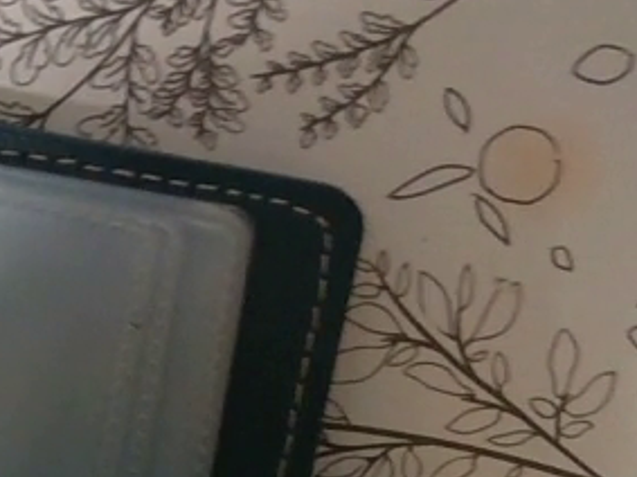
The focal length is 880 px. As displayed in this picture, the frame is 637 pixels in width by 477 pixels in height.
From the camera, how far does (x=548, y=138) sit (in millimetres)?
102

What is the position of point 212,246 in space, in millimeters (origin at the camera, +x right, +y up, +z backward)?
(-12, -1, -96)

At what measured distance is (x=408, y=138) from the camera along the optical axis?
100 mm

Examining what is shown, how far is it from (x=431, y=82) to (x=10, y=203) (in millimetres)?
48

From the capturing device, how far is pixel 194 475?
0.10 metres

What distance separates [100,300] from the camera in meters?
0.10

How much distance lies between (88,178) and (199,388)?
26 mm

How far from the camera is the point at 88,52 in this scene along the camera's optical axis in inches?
3.69

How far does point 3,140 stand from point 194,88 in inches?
0.85

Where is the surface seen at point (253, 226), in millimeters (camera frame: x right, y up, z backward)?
(-7, 1, -96)

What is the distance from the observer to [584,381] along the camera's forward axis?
0.353 ft

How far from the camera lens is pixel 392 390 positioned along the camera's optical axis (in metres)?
0.10

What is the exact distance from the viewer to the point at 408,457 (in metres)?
0.11

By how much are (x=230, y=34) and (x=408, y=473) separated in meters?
0.06

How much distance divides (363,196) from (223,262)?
0.057 feet

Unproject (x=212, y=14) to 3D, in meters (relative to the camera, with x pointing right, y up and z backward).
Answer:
(-0.012, 0.024, -0.095)

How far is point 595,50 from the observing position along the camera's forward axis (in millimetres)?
101

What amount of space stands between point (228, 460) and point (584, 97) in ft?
0.18
